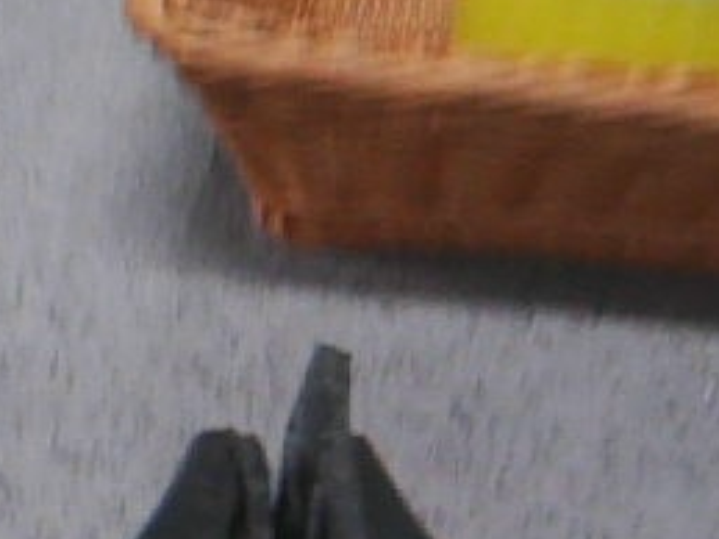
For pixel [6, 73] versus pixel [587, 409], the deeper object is pixel [6, 73].
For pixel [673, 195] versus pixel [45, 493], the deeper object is pixel [673, 195].
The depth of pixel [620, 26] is 34.2 cm.
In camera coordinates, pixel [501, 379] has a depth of 30.1 cm.
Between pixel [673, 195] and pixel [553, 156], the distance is 3.1 cm.
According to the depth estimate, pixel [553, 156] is 30.0 cm from the camera.
